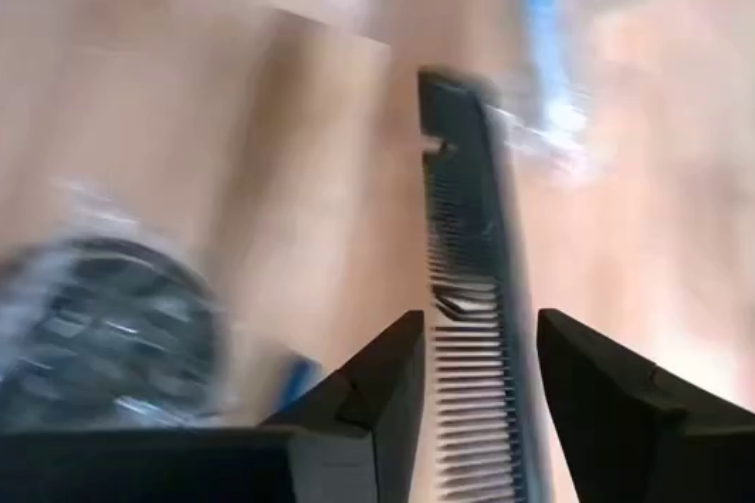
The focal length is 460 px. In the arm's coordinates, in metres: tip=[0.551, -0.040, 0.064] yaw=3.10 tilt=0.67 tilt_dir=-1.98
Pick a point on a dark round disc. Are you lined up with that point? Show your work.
Dark round disc: at (117, 340)
Where the gripper would land if lowered straight down: (429, 338)
Error right in the image ≈ -0.094 m
Error up in the image ≈ -0.003 m
Image right, in the arm's axes = (cos(yaw), sin(yaw)) = (cos(3.10), sin(3.10)) = (-0.999, 0.042)
Image up, in the arm's axes = (-sin(yaw), cos(yaw)) = (-0.042, -0.999)
Move = error right × image right + error up × image up = -0.094 × (-0.999, 0.042) + (-0.003) × (-0.042, -0.999) = (0.094, -0.001) m
Goal = tip + move = (0.551, -0.040) + (0.094, -0.001) = (0.645, -0.041) m
Distance to move = √(0.094² + (-0.001)²) = 0.094 m
Lined up (within 0.02 m)? 0.094 ≥ 0.02, so no
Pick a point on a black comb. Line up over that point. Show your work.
Black comb: at (466, 276)
Where the gripper would land if lowered straight down: (429, 338)
Error right in the image ≈ 0.013 m
Error up in the image ≈ 0.024 m
Image right, in the arm's axes = (cos(yaw), sin(yaw)) = (cos(3.10), sin(3.10)) = (-0.999, 0.042)
Image up, in the arm's axes = (-sin(yaw), cos(yaw)) = (-0.042, -0.999)
Move = error right × image right + error up × image up = 0.013 × (-0.999, 0.042) + 0.024 × (-0.042, -0.999) = (-0.014, -0.023) m
Goal = tip + move = (0.551, -0.040) + (-0.014, -0.023) = (0.537, -0.063) m
Distance to move = √((-0.014)² + (-0.023)²) = 0.027 m
Lined up before the move (within 0.02 m)? 0.027 ≥ 0.02, so no
